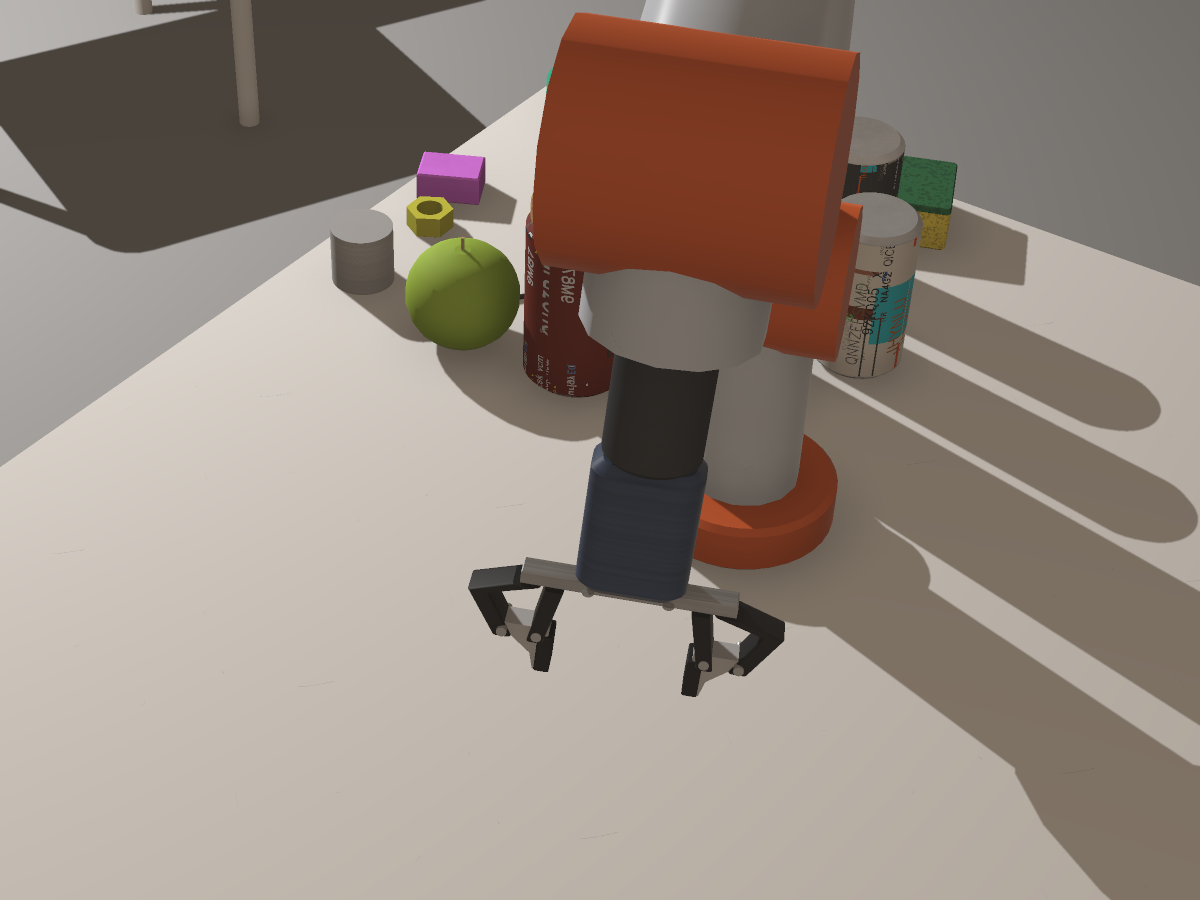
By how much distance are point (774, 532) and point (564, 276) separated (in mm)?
232

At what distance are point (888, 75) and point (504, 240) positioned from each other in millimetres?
1617

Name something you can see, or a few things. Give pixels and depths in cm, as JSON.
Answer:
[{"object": "can", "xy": [879, 287], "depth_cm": 144.3}, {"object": "cylinder", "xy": [362, 251], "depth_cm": 153.0}]

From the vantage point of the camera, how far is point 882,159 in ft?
4.943

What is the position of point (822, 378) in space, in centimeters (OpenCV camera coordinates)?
(16.1, -5.2, 149.7)

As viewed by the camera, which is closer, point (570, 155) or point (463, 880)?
point (570, 155)

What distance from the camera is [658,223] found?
73.6 centimetres

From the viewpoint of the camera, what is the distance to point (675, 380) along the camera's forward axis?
2.615 ft

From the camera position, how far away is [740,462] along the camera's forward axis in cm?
130.7

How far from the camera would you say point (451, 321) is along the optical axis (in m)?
1.460

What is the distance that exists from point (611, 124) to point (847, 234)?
502 mm

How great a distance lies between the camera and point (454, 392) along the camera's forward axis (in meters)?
1.467

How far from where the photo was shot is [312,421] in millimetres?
1435

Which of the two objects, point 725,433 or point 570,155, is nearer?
point 570,155

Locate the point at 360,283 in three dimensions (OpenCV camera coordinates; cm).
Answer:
(-17.9, -12.5, 154.8)

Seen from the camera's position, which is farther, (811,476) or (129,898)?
(811,476)

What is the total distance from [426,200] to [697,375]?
0.865m

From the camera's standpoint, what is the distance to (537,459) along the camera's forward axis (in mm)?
1413
